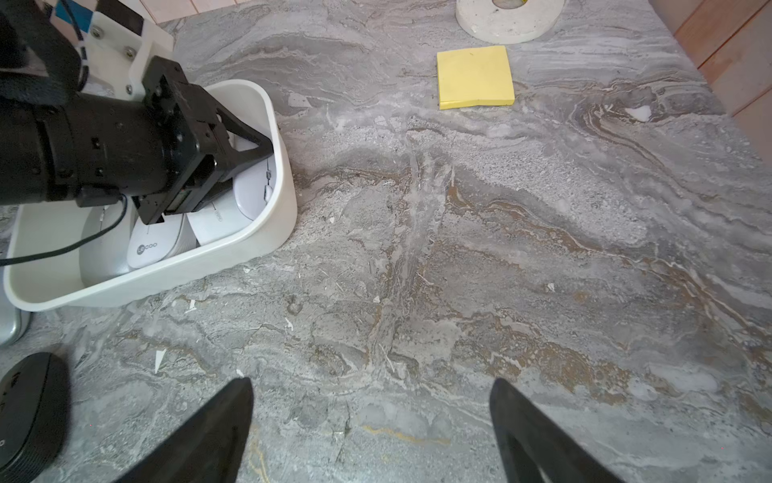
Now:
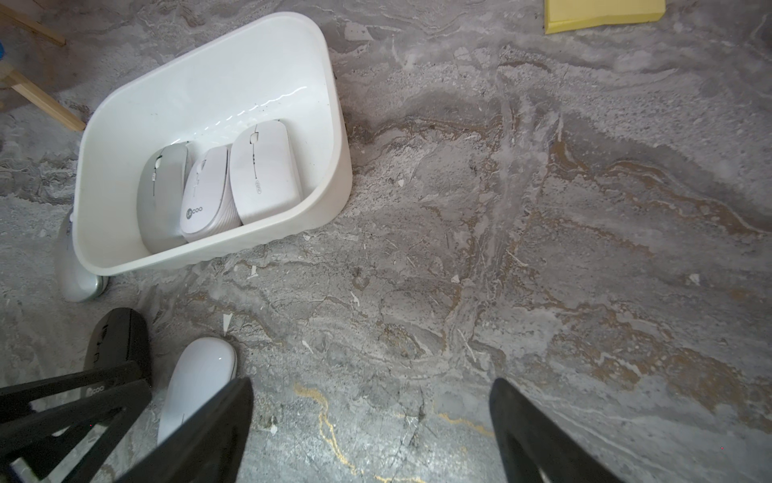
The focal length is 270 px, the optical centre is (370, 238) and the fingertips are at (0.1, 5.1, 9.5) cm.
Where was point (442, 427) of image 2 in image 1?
[365, 438]
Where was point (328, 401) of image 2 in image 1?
[259, 429]
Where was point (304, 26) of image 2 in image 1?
[254, 90]
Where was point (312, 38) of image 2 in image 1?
[260, 100]
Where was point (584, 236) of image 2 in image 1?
[473, 258]
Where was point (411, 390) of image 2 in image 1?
[338, 406]
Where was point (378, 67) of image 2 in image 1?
[315, 128]
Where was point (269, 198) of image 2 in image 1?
[223, 228]
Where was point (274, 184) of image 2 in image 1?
[228, 216]
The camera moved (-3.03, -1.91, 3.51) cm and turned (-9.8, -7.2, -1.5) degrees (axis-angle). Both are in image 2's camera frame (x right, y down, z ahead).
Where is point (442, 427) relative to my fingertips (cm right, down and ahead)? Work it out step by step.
In image 1: (365, 438)
Lens distortion: small
With the camera's turn undone = (365, 438) rotated by (9.8, 7.2, 1.5) degrees = (394, 375)
Disparity in y = 375 − 427 = -52 px
Pixels from centre = 375 − 238 = 137 px
Depth = (focal length × move down − pixels from centre × move ahead) ÷ disparity = (270 × (-1.91) − 137 × 3.51) ÷ (-52) = (-515.7 − 480.87) ÷ (-52) = -996.57 ÷ (-52) = 19.2 cm
Right of the camera ≈ 5.1 cm
Down from the camera ≈ 12.6 cm
Offset = (right, down, depth) − fingertips = (5.1, 12.6, 19.2) − (0.1, 5.1, 9.5) = (5.0, 7.5, 9.7) cm
Between the fingers? no
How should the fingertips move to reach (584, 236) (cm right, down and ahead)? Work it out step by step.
In image 1: (473, 258)
Lens distortion: small
With the camera's turn undone = (473, 258) rotated by (9.8, 7.2, 1.5) degrees = (514, 215)
Disparity in x = 514 − 584 = -70 px
Pixels from centre = 514 − 370 = 144 px
Depth = (focal length × move right − pixels from centre × move ahead) ÷ disparity = (270 × (-3.03) − 144 × 3.51) ÷ (-70) = (-818.1 − 505.44) ÷ (-70) = -1323.54 ÷ (-70) = 18.9 cm
Right of the camera = (x − centre x) × depth ÷ focal length = (584 − 370) × 18.9 ÷ 270 = 15.0 cm
Down from the camera = (y − centre y) × depth ÷ focal length = (236 − 238) × 18.9 ÷ 270 = -0.1 cm
Offset = (right, down, depth) − fingertips = (15.0, -0.1, 18.9) − (0.1, 5.1, 9.5) = (14.9, -5.2, 9.4) cm
Between the fingers? no
